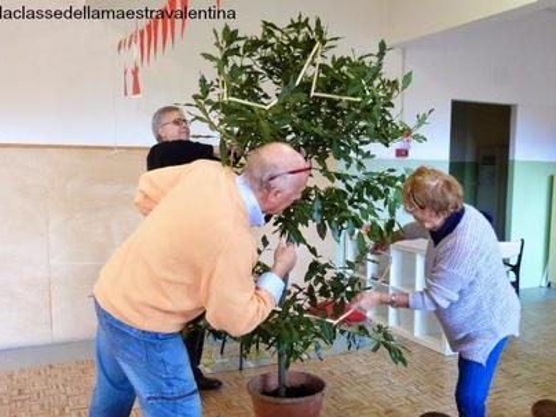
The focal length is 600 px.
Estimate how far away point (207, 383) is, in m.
3.258
